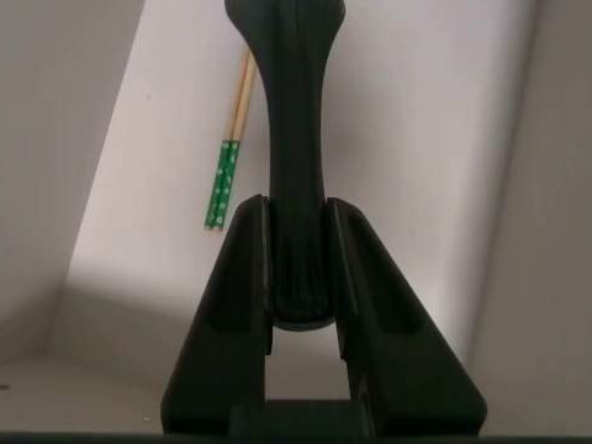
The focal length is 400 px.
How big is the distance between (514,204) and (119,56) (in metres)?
0.337

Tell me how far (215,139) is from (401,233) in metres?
0.178

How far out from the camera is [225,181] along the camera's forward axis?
33.8cm

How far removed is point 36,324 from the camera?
1.007 feet

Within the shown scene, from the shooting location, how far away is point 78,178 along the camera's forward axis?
318mm

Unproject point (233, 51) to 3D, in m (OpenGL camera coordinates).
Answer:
(-0.056, 0.153, -0.356)

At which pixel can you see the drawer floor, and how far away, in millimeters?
[418, 184], 346 millimeters

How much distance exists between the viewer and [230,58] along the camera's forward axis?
0.356m

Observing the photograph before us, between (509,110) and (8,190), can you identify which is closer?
(8,190)

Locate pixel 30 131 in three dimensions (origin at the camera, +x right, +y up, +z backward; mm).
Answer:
(-177, 60, -254)

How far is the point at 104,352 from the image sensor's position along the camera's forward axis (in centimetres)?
33.2

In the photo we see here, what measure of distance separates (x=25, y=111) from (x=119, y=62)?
0.115m

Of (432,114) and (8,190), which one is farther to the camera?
(432,114)

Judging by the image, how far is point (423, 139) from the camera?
13.83 inches

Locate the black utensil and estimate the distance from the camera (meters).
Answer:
[290, 110], 0.132 meters

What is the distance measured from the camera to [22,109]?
9.56 inches

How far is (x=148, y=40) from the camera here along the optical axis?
13.84 inches

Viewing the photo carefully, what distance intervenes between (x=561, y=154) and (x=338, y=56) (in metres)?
0.192
